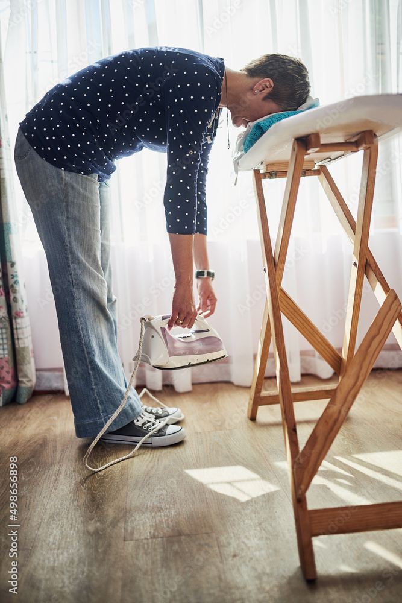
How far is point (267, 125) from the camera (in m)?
0.919
